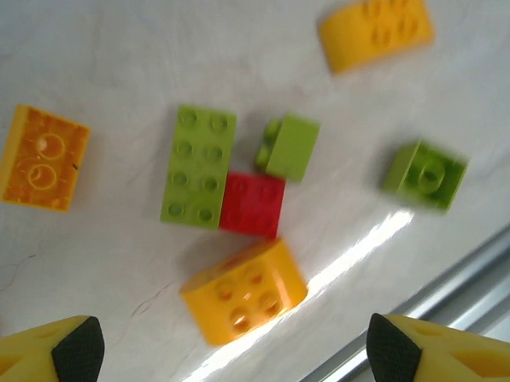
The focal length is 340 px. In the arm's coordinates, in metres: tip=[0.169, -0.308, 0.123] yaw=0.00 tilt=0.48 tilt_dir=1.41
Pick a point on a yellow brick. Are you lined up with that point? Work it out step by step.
Yellow brick: pixel (243, 292)
Going straight down, the gripper lands at: (222, 283)
Offset right in the image ≈ 0.010 m
Offset up in the image ≈ -0.005 m
Image right, in the arm's axes = (cos(yaw), sin(yaw)) = (cos(0.00), sin(0.00)) = (1.000, 0.000)
Image up, in the arm's axes = (-sin(yaw), cos(yaw)) = (0.000, 1.000)
Move = offset right * image right + offset up * image up = 0.010 * (1.000, 0.000) + (-0.005) * (0.000, 1.000) = (0.010, -0.005) m
New position = tip + move = (0.169, -0.308) + (0.010, -0.005) = (0.179, -0.313) m
Distance to move = sqrt(0.010^2 + (-0.005)^2) = 0.011 m
Lined up (within 0.02 m)? 0.011 < 0.02, so yes
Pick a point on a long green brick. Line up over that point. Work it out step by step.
Long green brick: pixel (205, 132)
Going straight down, the gripper lands at: (222, 283)
Offset right in the image ≈ -0.007 m
Offset up in the image ≈ 0.076 m
Image right, in the arm's axes = (cos(yaw), sin(yaw)) = (cos(0.00), sin(0.00)) = (1.000, 0.000)
Image up, in the arm's axes = (-sin(yaw), cos(yaw)) = (0.000, 1.000)
Move = offset right * image right + offset up * image up = -0.007 * (1.000, 0.000) + 0.076 * (0.000, 1.000) = (-0.007, 0.076) m
New position = tip + move = (0.169, -0.308) + (-0.007, 0.076) = (0.162, -0.232) m
Distance to move = sqrt((-0.007)^2 + 0.076^2) = 0.076 m
Lined up to begin with (within 0.02 m)? 0.076 >= 0.02, so no
